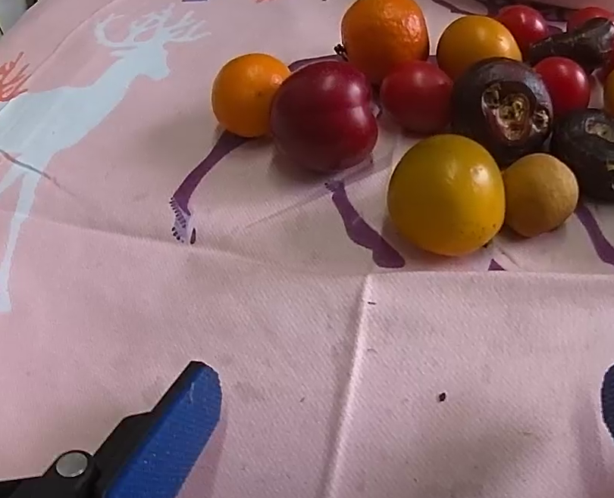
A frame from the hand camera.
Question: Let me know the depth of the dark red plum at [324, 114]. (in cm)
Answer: 15.6cm.

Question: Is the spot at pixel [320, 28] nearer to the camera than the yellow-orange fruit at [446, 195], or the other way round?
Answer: The yellow-orange fruit at [446, 195].

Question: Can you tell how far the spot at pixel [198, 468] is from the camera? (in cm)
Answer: 11.9cm.

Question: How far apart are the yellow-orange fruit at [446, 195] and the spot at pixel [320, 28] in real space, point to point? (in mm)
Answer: 167mm.

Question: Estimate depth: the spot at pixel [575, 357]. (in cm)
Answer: 11.7cm.

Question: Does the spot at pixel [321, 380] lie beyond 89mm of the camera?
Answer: Yes.

